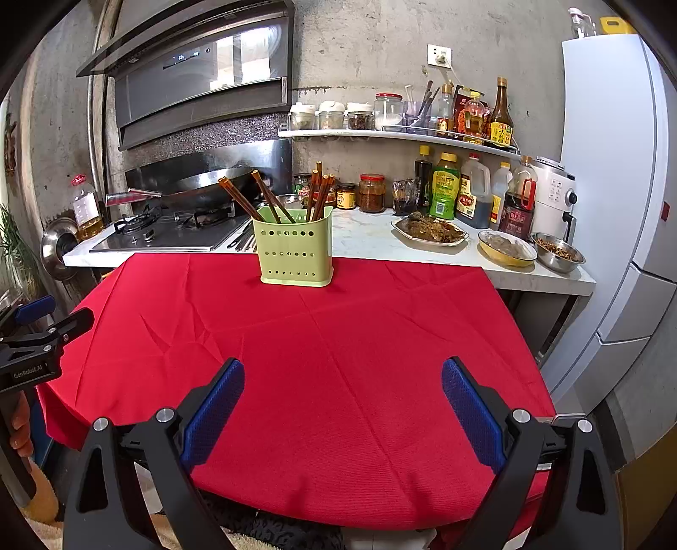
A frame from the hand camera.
Please verify whether the lens is less than 55 cm from the food plate at <430, 230>. Answer yes or no. No.
Which is at less depth: the surface at <551, 279> or the surface at <367, 95>? The surface at <551, 279>.
For the surface at <250, 120> and the surface at <406, 433>, whose distance to the camera is larger? The surface at <250, 120>.
